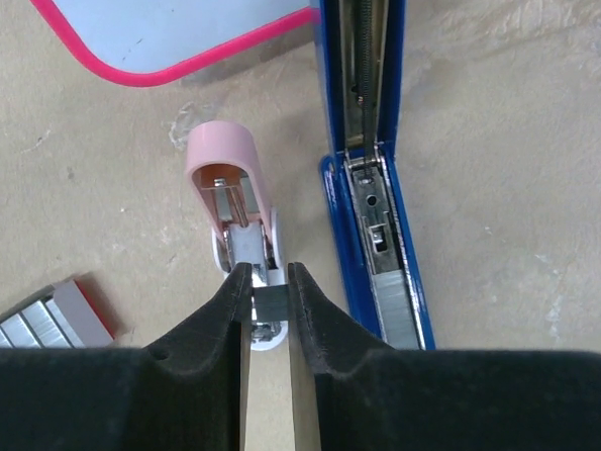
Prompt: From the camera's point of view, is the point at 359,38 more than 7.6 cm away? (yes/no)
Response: Yes.

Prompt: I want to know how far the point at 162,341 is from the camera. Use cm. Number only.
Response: 8.2

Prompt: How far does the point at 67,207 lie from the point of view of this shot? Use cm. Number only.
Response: 20.3

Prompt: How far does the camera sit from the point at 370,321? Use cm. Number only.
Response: 20.0

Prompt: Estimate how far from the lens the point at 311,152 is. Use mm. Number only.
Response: 200

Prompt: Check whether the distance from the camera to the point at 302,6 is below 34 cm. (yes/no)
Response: Yes.

